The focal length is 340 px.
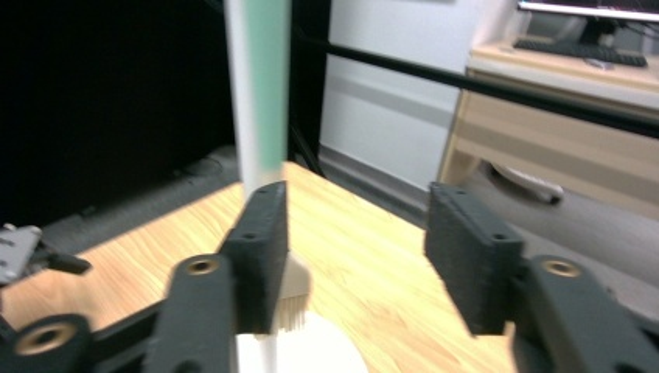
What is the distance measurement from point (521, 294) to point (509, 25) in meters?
1.748

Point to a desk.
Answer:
(544, 146)

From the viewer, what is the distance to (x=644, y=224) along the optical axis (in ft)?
5.394

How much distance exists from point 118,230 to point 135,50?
28.41 inches

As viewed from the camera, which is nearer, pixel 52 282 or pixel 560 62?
pixel 52 282

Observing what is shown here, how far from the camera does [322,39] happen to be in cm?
148.9

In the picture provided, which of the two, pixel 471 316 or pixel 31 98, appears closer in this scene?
pixel 471 316

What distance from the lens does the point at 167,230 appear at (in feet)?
1.814

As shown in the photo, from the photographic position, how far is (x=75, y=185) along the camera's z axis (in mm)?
1330

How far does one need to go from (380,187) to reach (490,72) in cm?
78.4

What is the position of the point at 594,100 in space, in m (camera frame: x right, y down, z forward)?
(0.860, -0.278, 1.084)

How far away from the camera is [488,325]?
0.245 ft

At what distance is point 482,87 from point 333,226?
0.725 m

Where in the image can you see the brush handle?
(268, 86)

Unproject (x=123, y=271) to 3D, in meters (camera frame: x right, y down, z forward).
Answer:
(-0.293, 0.121, 0.478)

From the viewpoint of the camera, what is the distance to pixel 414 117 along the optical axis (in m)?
1.540

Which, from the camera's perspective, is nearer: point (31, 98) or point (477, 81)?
point (477, 81)

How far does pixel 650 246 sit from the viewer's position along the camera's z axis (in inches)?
59.36

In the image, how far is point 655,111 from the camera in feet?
3.283
